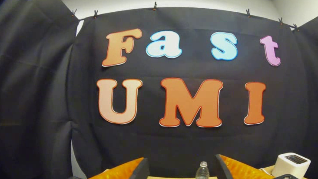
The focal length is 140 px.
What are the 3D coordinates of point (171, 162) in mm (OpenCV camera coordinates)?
(64, 514, 754)

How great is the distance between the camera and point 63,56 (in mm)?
837

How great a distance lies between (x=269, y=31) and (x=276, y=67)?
0.32 metres

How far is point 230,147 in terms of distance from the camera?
694 millimetres

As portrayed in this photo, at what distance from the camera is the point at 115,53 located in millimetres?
850

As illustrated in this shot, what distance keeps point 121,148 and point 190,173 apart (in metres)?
0.48

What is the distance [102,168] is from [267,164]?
4.127 feet

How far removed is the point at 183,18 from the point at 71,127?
45.31 inches

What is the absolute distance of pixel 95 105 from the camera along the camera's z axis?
33.75 inches

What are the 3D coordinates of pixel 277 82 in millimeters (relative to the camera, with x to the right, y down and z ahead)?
(764, -51, 661)

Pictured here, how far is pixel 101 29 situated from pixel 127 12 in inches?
9.69

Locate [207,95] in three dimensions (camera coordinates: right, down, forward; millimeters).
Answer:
(271, 38, 736)

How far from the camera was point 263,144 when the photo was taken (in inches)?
25.77

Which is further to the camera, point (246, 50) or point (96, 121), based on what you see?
point (96, 121)

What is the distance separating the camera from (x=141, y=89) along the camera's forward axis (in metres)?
0.81

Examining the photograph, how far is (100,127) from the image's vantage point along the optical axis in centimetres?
84.9

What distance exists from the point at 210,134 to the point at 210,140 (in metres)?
0.04

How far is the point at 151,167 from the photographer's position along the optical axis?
0.77 meters

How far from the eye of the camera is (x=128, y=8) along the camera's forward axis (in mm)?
1034
